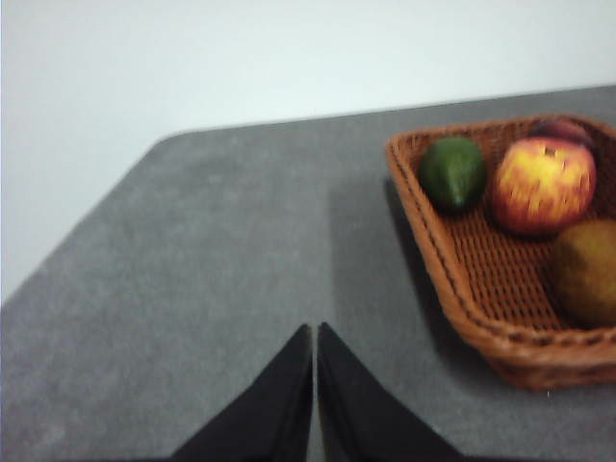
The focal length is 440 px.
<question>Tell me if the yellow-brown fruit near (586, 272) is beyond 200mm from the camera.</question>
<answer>Yes</answer>
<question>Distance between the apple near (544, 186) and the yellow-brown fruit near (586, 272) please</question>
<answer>83mm</answer>
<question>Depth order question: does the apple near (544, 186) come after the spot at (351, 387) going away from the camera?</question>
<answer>Yes</answer>
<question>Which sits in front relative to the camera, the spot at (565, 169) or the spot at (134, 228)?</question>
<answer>The spot at (565, 169)</answer>
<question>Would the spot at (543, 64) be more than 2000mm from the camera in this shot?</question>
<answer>No</answer>
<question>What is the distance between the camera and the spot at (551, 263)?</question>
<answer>277mm</answer>
